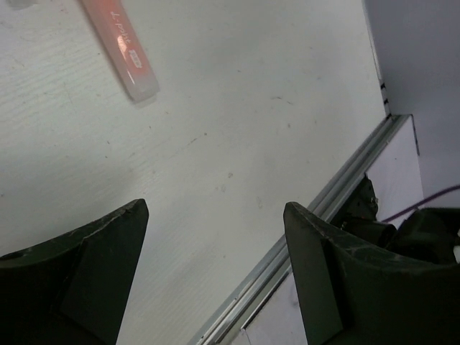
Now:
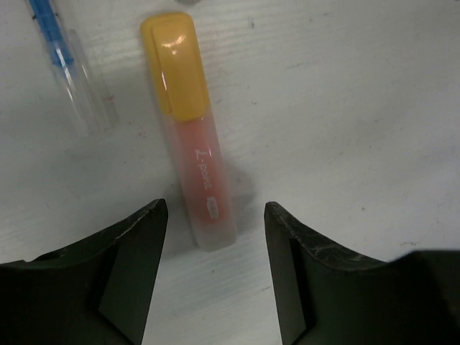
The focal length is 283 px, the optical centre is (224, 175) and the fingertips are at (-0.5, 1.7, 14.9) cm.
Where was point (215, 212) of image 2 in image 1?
[138, 62]
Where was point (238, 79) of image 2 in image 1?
out of view
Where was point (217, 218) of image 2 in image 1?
[141, 67]
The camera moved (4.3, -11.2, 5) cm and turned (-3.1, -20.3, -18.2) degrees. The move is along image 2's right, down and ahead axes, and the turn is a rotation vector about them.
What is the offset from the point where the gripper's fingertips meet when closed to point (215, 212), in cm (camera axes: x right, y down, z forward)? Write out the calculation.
Match in image 1: (138, 62)
Lens distortion: small
Corrected for the turn = (138, 62) rotated by (3.1, 20.3, 18.2) degrees = (280, 41)
Disparity in y = 41 − 212 = -171 px
Pixels from centre = 41 − 175 = -134 px
Depth = (focal length × move down − pixels from centre × move ahead) / disparity = (283 × (-11.2) − (-134) × 5) / (-171) = (-3169.6 − (-670)) / (-171) = -2499.6 / (-171) = 14.6 cm
Right of the camera = (x − centre x) × depth / focal length = (215 − 224) × 14.6 / 283 = -0.5 cm
Down from the camera = (y − centre y) × depth / focal length = (212 − 175) × 14.6 / 283 = 1.9 cm
Offset = (right, down, depth) − fingertips = (-0.5, 1.9, 14.6) − (-0.5, 1.7, 14.9) = (0.0, 0.2, -0.3) cm
Between the fingers? yes
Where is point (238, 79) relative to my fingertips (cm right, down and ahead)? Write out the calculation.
Match in image 1: out of view, so can't triangulate
Depth ≈ 14.2 cm
Right of the camera = (x − centre x) × depth / focal length = (238 − 224) × 14.2 / 283 = 0.7 cm
Down from the camera = (y − centre y) × depth / focal length = (79 − 175) × 14.2 / 283 = -4.8 cm
Offset = (right, down, depth) − fingertips = (0.7, -4.8, 14.2) − (-0.5, 1.7, 14.9) = (1.2, -6.5, -0.7) cm
Between the fingers? no
